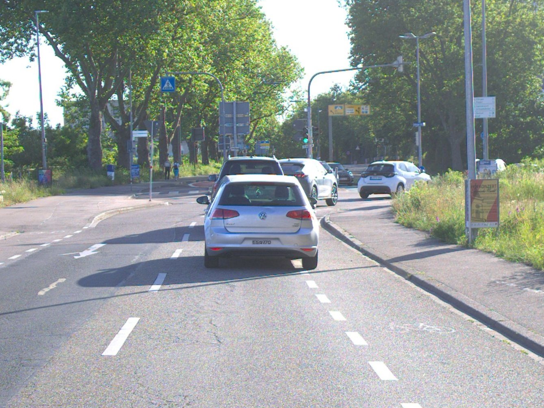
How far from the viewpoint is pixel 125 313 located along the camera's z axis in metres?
15.2

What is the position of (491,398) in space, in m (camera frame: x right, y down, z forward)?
(1.54, 1.35, 9.77)

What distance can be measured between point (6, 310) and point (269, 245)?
5.52 meters

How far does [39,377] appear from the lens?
10.6 meters

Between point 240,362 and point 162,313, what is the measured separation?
391 cm

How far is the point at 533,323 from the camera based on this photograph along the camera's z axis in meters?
14.2

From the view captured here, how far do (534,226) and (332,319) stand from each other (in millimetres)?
13057

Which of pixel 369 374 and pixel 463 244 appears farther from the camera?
pixel 463 244

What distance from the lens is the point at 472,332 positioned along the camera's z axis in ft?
45.8

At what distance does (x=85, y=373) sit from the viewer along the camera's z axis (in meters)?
10.6

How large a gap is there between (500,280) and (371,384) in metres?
9.11

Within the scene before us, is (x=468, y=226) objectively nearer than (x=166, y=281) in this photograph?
No

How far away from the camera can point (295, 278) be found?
20.0 m

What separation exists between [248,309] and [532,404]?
6.62 meters

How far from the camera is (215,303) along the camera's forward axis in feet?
54.1

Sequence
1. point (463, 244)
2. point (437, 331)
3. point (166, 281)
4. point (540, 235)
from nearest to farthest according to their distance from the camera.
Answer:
point (437, 331)
point (166, 281)
point (540, 235)
point (463, 244)

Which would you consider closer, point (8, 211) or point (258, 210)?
point (258, 210)

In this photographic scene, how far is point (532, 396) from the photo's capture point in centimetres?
984

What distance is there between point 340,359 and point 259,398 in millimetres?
2109

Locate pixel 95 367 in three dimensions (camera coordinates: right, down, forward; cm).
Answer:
(-139, 128, 1093)

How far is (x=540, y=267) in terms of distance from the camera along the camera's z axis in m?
20.7

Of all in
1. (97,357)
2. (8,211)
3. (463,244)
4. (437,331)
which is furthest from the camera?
(8,211)

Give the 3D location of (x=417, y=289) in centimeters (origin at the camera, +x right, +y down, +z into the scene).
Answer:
(199, 116, 1896)
